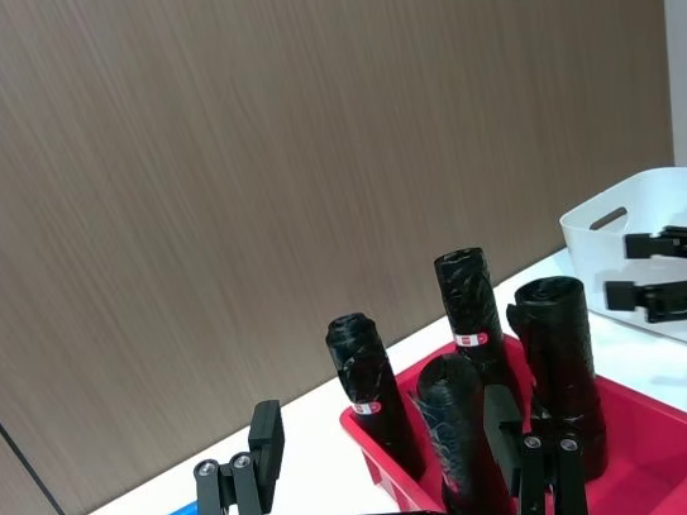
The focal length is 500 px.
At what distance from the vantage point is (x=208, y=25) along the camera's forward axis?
1.618 feet

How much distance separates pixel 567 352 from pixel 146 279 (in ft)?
1.322

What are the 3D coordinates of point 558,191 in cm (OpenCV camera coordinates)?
(32.2, -9.9, 73.1)

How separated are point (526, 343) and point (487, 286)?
92mm

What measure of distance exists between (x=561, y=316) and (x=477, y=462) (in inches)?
4.47

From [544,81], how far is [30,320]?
0.682 meters

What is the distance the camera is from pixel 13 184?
45.7 cm

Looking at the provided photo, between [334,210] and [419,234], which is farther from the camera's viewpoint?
[419,234]

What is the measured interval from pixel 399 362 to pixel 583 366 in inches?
11.68

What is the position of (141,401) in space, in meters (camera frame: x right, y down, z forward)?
(-0.216, 0.154, 0.543)

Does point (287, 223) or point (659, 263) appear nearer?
point (659, 263)

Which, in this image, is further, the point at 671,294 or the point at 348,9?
the point at 348,9

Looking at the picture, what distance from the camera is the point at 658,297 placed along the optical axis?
289 mm

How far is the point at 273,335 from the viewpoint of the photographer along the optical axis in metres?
0.592

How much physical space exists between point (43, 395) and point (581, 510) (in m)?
0.517

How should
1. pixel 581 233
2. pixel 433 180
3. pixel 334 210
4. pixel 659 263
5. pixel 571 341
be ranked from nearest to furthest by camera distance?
pixel 571 341
pixel 659 263
pixel 581 233
pixel 334 210
pixel 433 180

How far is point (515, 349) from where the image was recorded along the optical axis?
45.8 cm

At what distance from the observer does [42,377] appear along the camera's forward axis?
49.9cm

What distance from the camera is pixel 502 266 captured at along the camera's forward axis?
71.8 cm

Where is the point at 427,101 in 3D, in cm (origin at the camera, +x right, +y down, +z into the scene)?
(10.4, -19.3, 61.0)

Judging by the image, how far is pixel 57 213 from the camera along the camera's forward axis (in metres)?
0.476

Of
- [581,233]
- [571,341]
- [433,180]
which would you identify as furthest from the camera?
[433,180]

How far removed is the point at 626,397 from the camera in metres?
0.360
